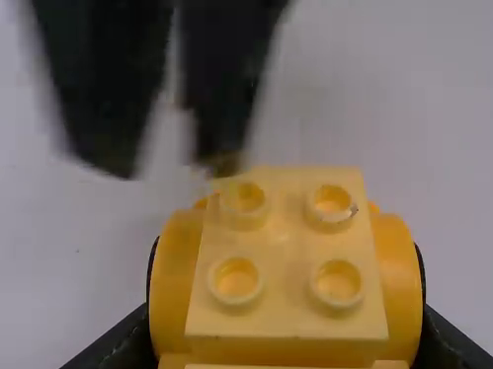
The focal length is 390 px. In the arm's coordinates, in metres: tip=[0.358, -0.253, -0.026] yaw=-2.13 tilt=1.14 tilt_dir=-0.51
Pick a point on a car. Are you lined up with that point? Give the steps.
Car: at (288, 315)
Spot straight below the gripper: (279, 325)
Error right in the picture ≈ 0.004 m
Error up in the picture ≈ -0.009 m, ignoring height (the point only appears above the landing spot because of the viewpoint)
Picture right, in the arm's axes = (cos(yaw), sin(yaw)) = (cos(-2.13), sin(-2.13)) = (-0.531, -0.848)
Picture up, in the arm's axes = (-sin(yaw), cos(yaw)) = (0.848, -0.531)
Move = error right × picture right + error up × picture up = 0.004 × (-0.531, -0.848) + (-0.009) × (0.848, -0.531) = (-0.010, 0.001) m
Goal = tip + move = (0.358, -0.253) + (-0.010, 0.001) = (0.348, -0.252) m
Length of the move = √((-0.010)² + 0.001²) = 0.010 m
Lined up (within 0.02 m)? 0.010 < 0.02, so yes
